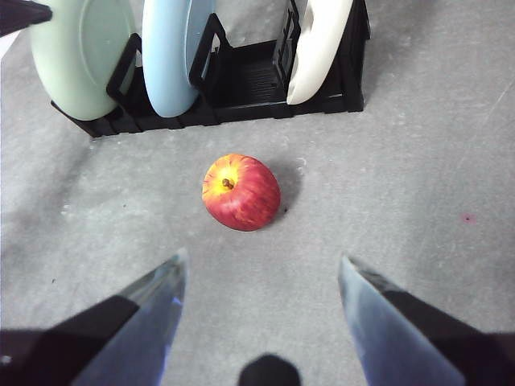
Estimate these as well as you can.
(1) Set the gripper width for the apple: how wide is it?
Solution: ~0.077 meters.
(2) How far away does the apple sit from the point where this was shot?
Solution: ~0.317 meters.
